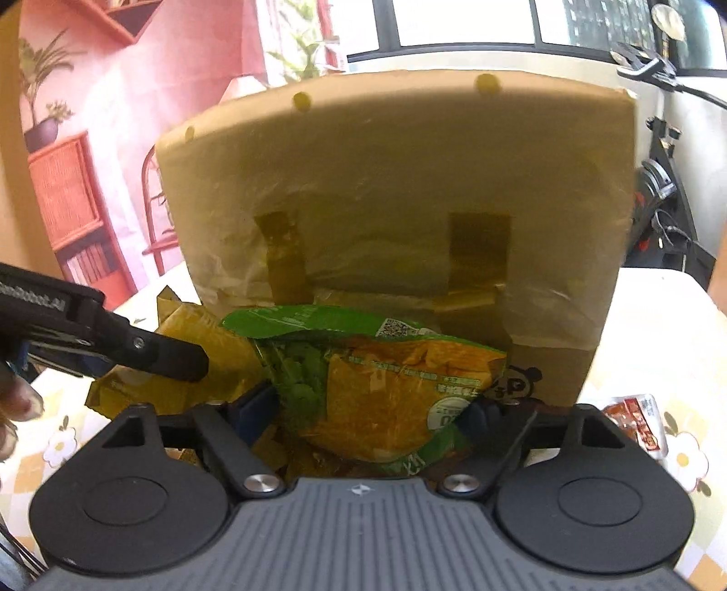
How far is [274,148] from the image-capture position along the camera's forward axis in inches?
6.56

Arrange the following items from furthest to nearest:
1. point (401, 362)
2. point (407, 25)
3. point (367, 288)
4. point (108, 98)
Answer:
1. point (407, 25)
2. point (108, 98)
3. point (367, 288)
4. point (401, 362)

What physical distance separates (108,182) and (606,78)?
201.1 centimetres

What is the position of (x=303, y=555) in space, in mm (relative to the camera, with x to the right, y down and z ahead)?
(-9, 38, 39)

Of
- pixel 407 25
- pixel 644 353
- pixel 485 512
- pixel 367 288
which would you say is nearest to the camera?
pixel 485 512

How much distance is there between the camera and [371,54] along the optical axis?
142.4cm

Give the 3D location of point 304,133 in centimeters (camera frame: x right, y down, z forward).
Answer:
(-3.0, -8.2, 15.6)

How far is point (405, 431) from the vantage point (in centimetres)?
11.6

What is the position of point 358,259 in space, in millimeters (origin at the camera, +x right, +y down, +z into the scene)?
(-3, -20, 183)

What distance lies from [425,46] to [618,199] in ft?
5.580

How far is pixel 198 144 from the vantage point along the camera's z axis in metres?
0.183

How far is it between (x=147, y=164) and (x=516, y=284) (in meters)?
1.094

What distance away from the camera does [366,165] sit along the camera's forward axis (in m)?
0.155

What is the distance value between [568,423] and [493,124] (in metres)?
0.117

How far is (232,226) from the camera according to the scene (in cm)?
20.7

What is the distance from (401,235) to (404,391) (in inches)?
3.21

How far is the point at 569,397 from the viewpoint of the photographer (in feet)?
0.591

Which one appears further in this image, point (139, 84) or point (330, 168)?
point (139, 84)

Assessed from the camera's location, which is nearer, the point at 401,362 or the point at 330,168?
the point at 401,362

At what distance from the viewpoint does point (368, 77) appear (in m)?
0.133

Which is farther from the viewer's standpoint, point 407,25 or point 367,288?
point 407,25

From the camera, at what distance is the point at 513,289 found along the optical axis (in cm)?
15.8

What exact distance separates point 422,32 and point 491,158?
1.761 meters
